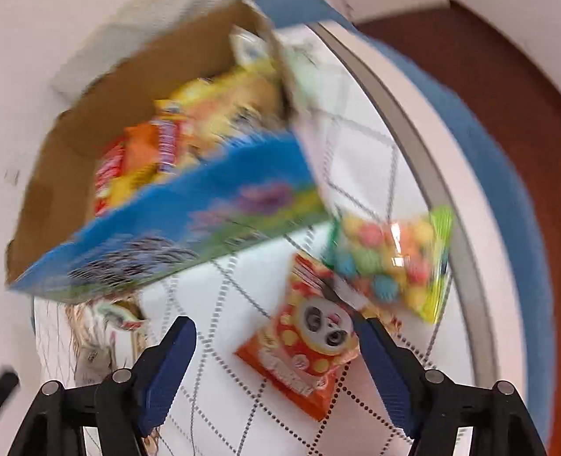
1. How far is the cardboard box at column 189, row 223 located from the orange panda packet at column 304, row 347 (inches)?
approximately 4.0 in
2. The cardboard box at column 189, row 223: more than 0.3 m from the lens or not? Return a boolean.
false
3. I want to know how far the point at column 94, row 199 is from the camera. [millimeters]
approximately 334 mm
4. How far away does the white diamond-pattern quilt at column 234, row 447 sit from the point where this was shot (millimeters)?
approximately 176 mm
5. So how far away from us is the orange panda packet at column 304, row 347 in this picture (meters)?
approximately 0.154 m
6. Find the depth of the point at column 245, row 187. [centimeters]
approximately 13.1 cm
